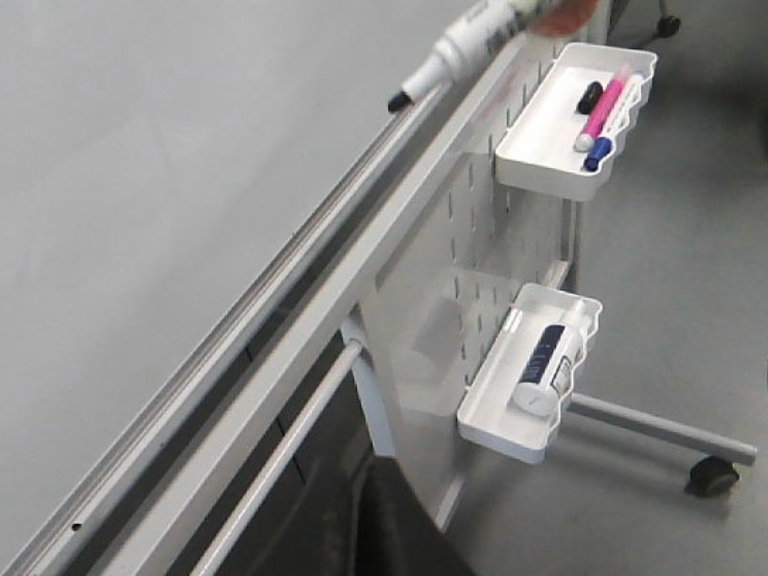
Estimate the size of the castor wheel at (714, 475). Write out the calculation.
True size: about 6.3 cm
Endpoints: (707, 497), (720, 458)
Size in pixels = sqrt((720 - 707)^2 + (497 - 458)^2) = 41 px
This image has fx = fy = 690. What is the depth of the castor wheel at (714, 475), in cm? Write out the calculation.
Depth = focal length * true size / size in pixels = 690 * 6.3 / 41 = 106.0 cm
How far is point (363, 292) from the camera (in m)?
0.39
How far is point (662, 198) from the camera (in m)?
1.51
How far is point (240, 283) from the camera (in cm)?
28.9
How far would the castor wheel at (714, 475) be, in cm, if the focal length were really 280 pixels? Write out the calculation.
Depth = focal length * true size / size in pixels = 280 * 6.3 / 41 = 43.0 cm
